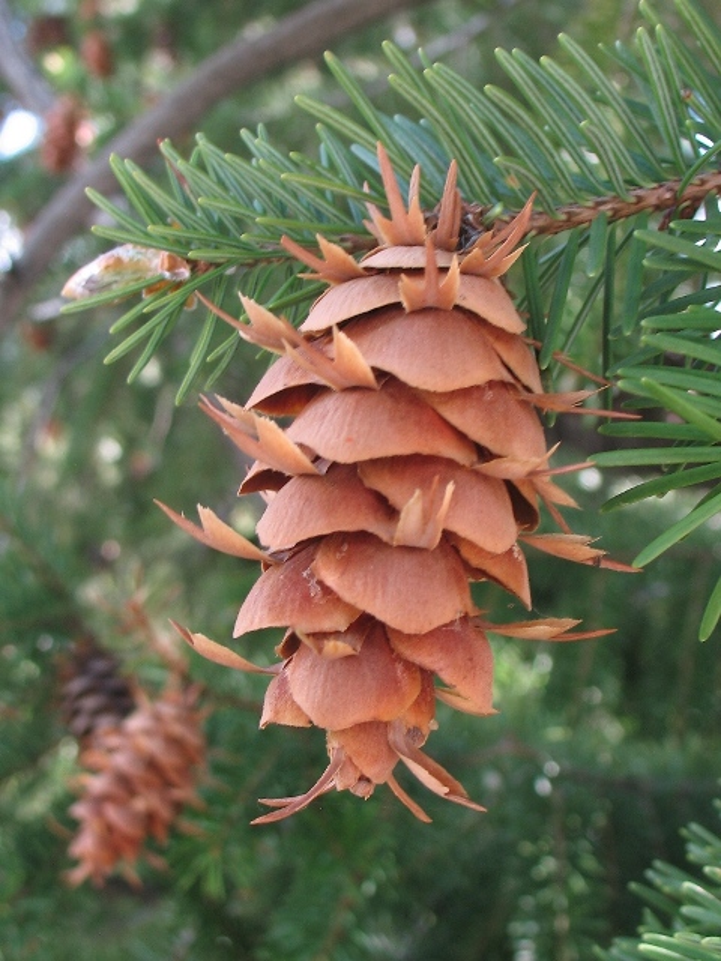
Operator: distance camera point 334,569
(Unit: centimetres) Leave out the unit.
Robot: 13.7
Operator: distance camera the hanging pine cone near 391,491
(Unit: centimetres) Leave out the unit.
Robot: 13.7
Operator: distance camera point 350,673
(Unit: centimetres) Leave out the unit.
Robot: 13.8
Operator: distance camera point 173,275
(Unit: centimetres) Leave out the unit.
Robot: 16.8
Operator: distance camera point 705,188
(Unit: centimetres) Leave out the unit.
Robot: 15.7
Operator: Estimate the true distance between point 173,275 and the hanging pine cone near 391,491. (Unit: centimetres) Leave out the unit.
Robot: 4.9
